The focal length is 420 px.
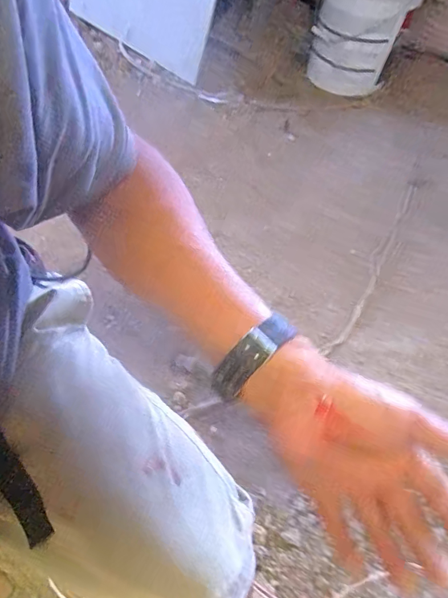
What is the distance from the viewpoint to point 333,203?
121.4 centimetres

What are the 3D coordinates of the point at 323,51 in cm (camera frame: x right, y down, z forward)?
(28.5, -74.7, 147.1)

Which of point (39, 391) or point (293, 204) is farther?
point (293, 204)

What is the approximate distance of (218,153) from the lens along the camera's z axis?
4.155 feet

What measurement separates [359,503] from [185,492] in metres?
0.145

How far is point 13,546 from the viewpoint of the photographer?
1.250 ft

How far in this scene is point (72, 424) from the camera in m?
0.380

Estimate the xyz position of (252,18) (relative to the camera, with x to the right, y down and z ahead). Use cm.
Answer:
(7.1, -92.5, 158.0)

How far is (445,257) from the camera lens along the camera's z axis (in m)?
1.118

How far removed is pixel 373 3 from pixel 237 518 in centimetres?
142.7

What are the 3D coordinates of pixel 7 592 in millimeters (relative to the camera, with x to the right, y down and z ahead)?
(-336, 453, 564)

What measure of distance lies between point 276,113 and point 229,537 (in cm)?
129.0

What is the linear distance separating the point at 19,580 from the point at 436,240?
1159mm

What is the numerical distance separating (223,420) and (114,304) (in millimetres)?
330

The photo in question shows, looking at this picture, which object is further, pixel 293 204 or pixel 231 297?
pixel 293 204

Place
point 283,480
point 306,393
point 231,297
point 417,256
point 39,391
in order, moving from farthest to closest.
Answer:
point 417,256 → point 283,480 → point 39,391 → point 231,297 → point 306,393

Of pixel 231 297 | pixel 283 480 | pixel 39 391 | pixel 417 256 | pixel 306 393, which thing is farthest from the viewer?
pixel 417 256

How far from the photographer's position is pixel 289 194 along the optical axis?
1221 millimetres

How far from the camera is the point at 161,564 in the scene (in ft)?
1.095

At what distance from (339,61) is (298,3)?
0.250 m

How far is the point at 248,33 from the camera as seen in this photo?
157.9 cm

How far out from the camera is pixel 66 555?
1.161 feet

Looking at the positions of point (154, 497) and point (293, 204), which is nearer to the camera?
point (154, 497)
